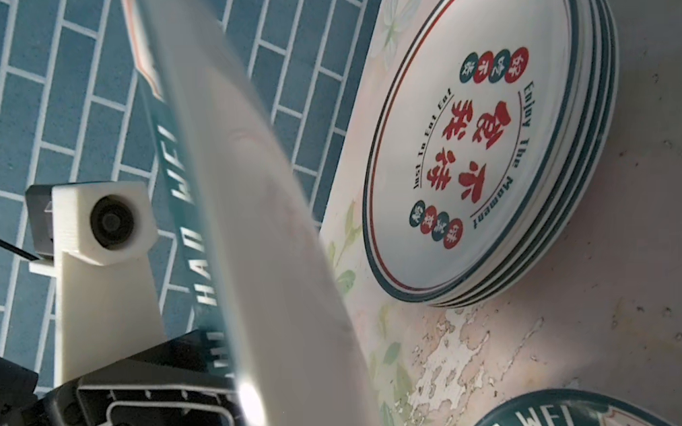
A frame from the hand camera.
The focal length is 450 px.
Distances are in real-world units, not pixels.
Input: What distance separates the point at column 30, row 159 from the point at column 580, row 413? Use a full sentence.
Output: The distance separating the point at column 30, row 159 and the point at column 580, row 413 is roughly 60.1 centimetres.
Input: Which of these is closer to the viewer: the point at column 30, row 159 or the point at column 542, row 234? Use a full sentence.
Output: Out of the point at column 30, row 159 and the point at column 542, row 234, closest to the camera is the point at column 542, row 234.
Input: depth of the point at column 525, row 124 relative to the point at column 580, row 413, how much more
Use a full sentence.
Output: How much farther the point at column 525, row 124 is than the point at column 580, row 413 from the camera: 8.4 centimetres.
Input: depth of the point at column 656, row 117
Use a full sentence.
Output: The point at column 656, row 117 has a depth from the camera of 21.1 centimetres.
